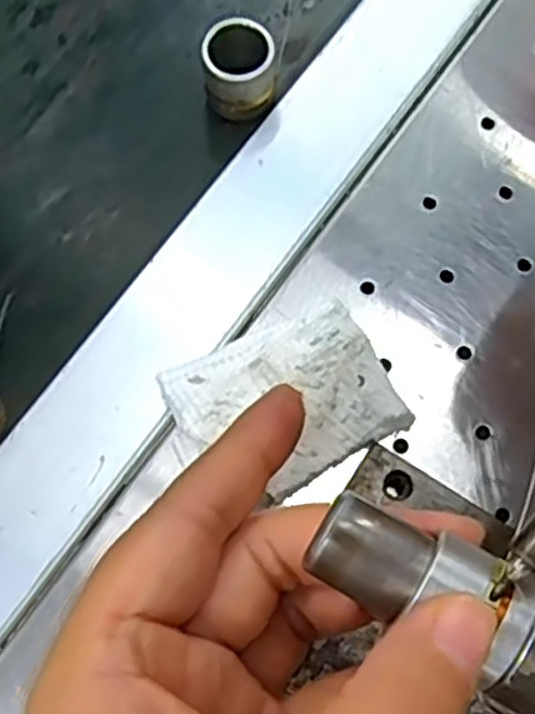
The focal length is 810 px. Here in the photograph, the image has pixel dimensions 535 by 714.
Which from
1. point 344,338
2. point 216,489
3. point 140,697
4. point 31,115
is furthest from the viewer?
point 31,115

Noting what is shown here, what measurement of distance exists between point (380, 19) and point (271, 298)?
11.4 centimetres

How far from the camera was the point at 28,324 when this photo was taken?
0.272 meters

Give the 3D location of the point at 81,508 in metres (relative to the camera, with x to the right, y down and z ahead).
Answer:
(-0.058, 0.048, 0.251)

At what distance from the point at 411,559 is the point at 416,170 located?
0.170 metres

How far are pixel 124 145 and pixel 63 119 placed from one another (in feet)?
0.082

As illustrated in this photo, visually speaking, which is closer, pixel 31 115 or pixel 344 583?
pixel 344 583

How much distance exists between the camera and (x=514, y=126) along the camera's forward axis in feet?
0.966

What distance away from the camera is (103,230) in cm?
28.1

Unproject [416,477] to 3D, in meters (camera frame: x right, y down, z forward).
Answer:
(0.046, 0.037, 0.245)

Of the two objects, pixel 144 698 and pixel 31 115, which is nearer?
pixel 144 698

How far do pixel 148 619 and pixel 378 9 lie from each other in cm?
24.3

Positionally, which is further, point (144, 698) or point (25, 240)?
point (25, 240)

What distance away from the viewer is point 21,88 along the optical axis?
0.306 metres

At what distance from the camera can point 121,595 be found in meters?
0.156

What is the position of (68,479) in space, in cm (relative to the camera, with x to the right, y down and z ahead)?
(-6.3, 3.9, 25.3)

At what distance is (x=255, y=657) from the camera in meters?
0.185

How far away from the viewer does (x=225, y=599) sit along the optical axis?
0.574 feet

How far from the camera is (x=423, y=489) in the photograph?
24.4 cm

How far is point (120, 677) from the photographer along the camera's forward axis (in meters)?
0.144

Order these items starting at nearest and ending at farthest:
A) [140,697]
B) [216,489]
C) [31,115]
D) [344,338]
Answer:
[140,697] < [216,489] < [344,338] < [31,115]

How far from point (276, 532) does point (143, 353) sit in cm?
10.3

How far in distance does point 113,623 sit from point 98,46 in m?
0.232
